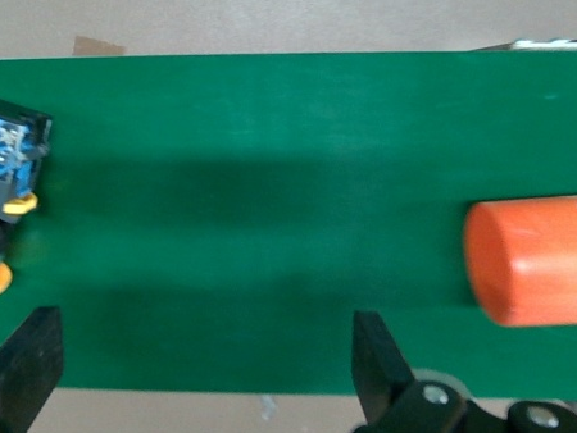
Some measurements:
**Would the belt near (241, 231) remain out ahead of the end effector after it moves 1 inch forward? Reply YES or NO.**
YES

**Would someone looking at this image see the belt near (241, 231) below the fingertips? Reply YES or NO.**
NO

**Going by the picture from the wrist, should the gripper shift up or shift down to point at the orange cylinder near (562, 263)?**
Up

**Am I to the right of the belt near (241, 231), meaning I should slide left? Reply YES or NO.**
NO

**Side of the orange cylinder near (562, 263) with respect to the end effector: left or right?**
Right

